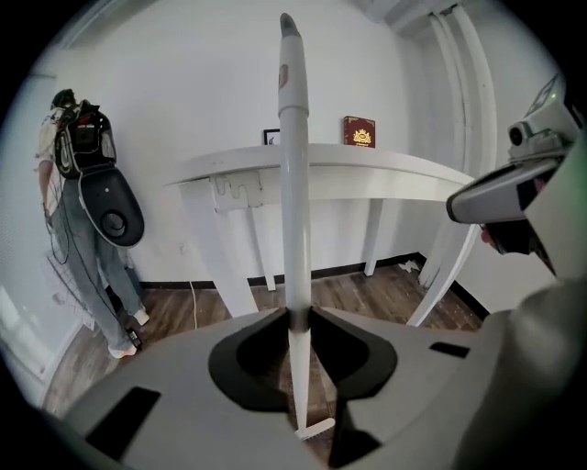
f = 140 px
Subtracting the depth of the surface at [295, 192] from that of the surface at [249, 226] gives 68cm.
Subtracting the depth of the surface at [291, 187] from that of the surface at [403, 157] gives 6cm.
Subtracting the depth of the upright white broom handle @ [293, 184] from that of the surface at [315, 240] gives 78cm.
